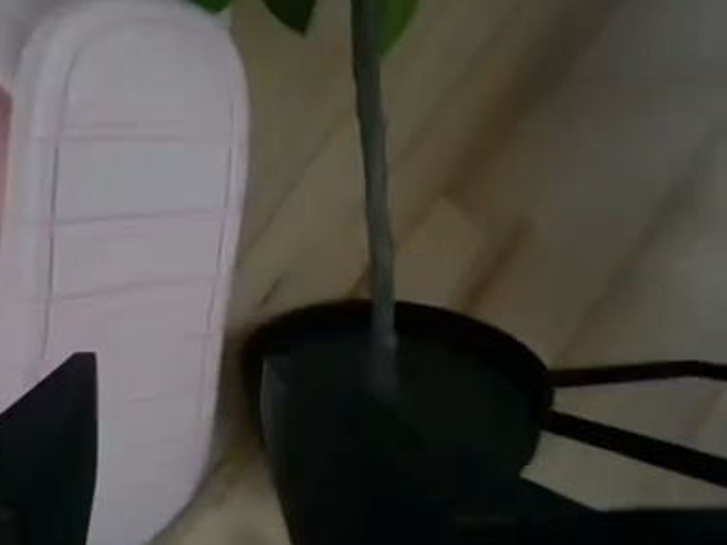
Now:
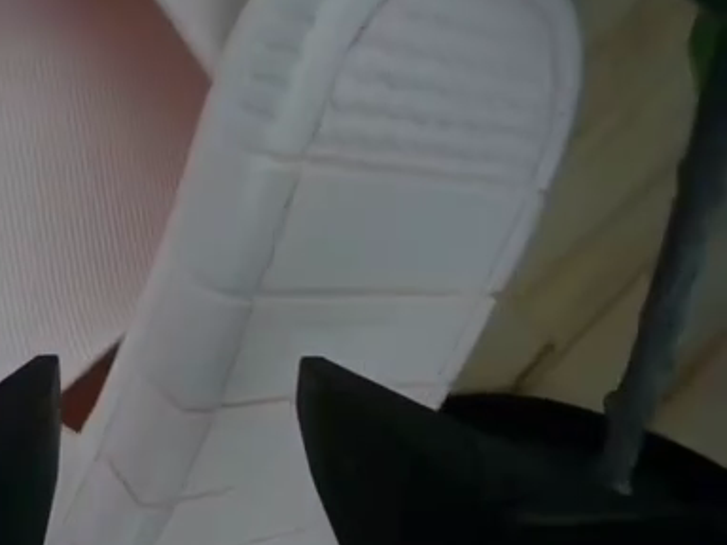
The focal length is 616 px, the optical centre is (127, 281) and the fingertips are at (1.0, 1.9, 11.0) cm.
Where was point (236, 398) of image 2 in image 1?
[64, 292]
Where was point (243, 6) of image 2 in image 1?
[19, 57]
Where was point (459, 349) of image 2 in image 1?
[224, 251]
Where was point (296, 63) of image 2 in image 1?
[38, 84]
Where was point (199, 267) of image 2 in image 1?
[16, 211]
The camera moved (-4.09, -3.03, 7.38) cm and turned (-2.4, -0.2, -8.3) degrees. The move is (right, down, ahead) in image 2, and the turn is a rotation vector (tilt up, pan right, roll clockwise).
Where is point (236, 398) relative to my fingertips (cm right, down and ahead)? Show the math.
In image 1: (64, 292)
Lens distortion: small
Without the rotation = (64, 292) rotated by (2.4, 0.2, 8.3) degrees = (67, 257)
Shift in x = 67 - 236 = -169 px
Pixels from centre = 67 - 127 = -60 px
Depth = (focal length * move right - pixels from centre * move ahead) / shift = (616 * (-4.09) - (-60) * 7.38) / (-169) = (-2519.44 - (-442.8)) / (-169) = -2076.64 / (-169) = 12.3 cm
Right of the camera = (x - centre x) * depth / focal length = (236 - 127) * 12.3 / 616 = 2.2 cm
Down from the camera = (y - centre y) * depth / focal length = (398 - 281) * 12.3 / 616 = 2.3 cm
From the fingertips = (right, down, depth) - fingertips = (2.2, 2.3, 12.3) - (1.0, 1.9, 11.0) = (1.2, 0.4, 1.3) cm
Between the fingers? maybe
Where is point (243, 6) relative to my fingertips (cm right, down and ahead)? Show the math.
In image 1: (19, 57)
Lens distortion: small
Without the rotation = (19, 57) rotated by (2.4, 0.2, 8.3) degrees = (55, 14)
Shift in x = 55 - 243 = -188 px
Pixels from centre = 55 - 127 = -72 px
Depth = (focal length * move right - pixels from centre * move ahead) / shift = (616 * (-4.09) - (-72) * 7.38) / (-188) = (-2519.44 - (-531.36)) / (-188) = -1988.08 / (-188) = 10.6 cm
Right of the camera = (x - centre x) * depth / focal length = (243 - 127) * 10.6 / 616 = 2.0 cm
Down from the camera = (y - centre y) * depth / focal length = (6 - 281) * 10.6 / 616 = -4.7 cm
From the fingertips = (right, down, depth) - fingertips = (2.0, -4.7, 10.6) - (1.0, 1.9, 11.0) = (1.0, -6.6, -0.4) cm
Between the fingers? no
